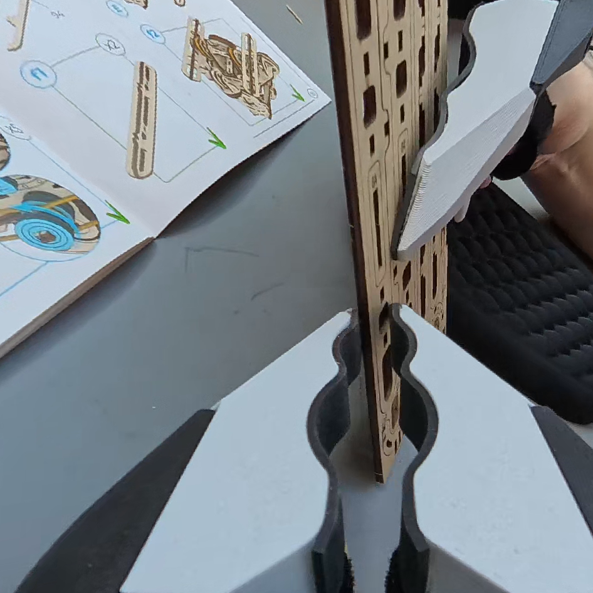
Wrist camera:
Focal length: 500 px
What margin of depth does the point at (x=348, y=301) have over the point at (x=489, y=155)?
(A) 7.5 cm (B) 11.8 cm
(A)

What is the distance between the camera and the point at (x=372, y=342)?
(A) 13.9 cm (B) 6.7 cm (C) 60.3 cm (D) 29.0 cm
(A)

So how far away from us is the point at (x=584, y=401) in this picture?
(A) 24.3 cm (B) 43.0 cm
(A)

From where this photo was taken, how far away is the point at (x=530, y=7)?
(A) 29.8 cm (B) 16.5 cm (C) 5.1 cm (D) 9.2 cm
(B)

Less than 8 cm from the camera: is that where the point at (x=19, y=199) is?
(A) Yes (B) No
(B)

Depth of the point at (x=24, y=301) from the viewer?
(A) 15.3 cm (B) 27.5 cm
(A)

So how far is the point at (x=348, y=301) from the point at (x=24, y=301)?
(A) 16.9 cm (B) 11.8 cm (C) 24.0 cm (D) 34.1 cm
(B)

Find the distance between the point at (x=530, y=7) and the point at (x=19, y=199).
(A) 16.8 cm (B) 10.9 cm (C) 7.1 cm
(A)

